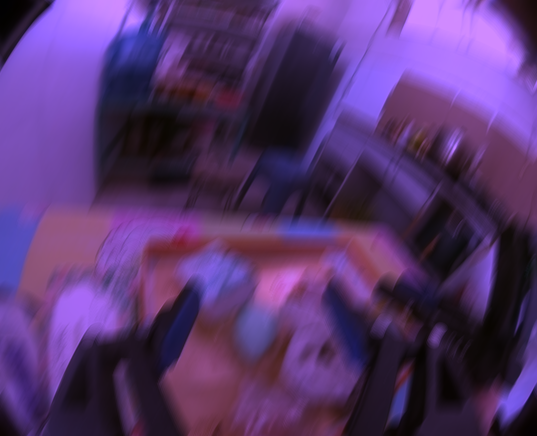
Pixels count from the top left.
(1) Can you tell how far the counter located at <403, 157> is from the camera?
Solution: Close to 0.80 m.
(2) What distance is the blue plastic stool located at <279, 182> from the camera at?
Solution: Roughly 0.98 m from the viewpoint.
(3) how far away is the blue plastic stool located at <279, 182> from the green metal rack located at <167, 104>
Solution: approx 0.68 m
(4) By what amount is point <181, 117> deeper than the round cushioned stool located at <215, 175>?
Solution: Around 0.66 m, I think.
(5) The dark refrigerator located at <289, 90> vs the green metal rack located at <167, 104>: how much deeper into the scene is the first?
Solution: 0.91 m behind.
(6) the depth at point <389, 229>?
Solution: I'd say 1.19 m.
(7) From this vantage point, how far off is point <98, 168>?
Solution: Estimated at 0.85 m.
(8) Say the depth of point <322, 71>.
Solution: Point <322, 71> sits about 1.59 m away.
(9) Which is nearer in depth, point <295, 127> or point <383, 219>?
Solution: Pretty sure it's point <383, 219>.
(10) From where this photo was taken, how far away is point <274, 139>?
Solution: Approximately 2.08 m.
